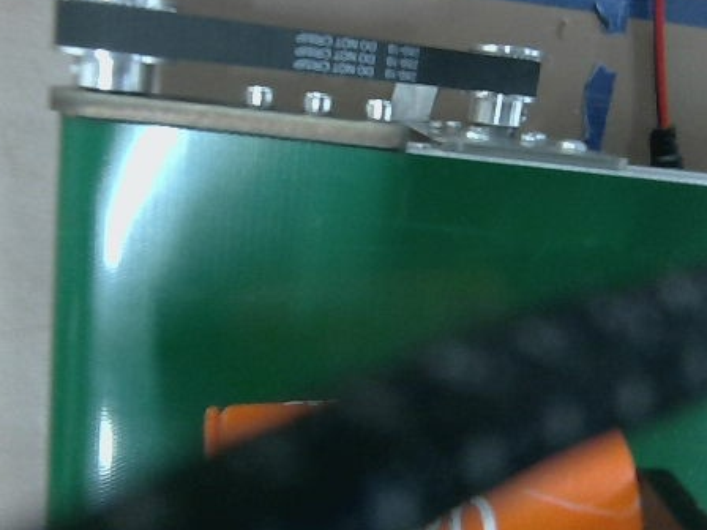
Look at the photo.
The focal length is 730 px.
Say the depth of the spot at pixel (x=234, y=275). -> around 16.6 centimetres
Please tell me the depth of the spot at pixel (x=516, y=483) as seen from the camera. -> around 15.0 centimetres
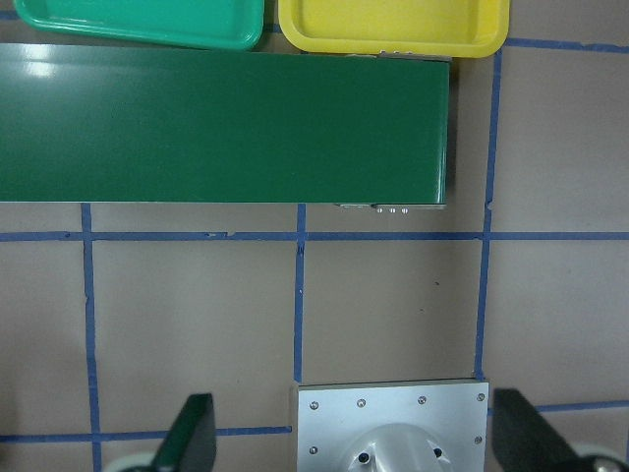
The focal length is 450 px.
Say the depth of the spot at pixel (x=184, y=29). -> around 50.4 centimetres
Please tell me the depth of the spot at pixel (x=540, y=96) as seen from the camera. -> around 56.7 centimetres
